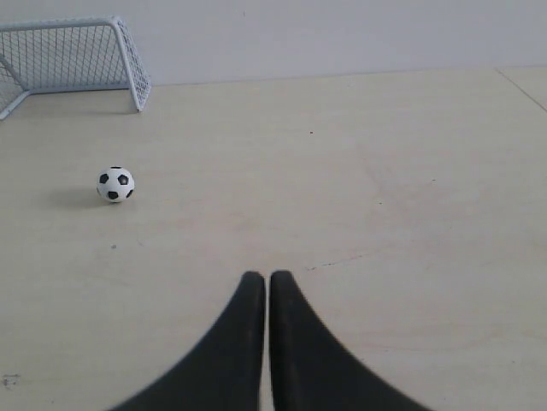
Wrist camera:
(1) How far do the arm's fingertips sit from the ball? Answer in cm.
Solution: 33.1 cm.
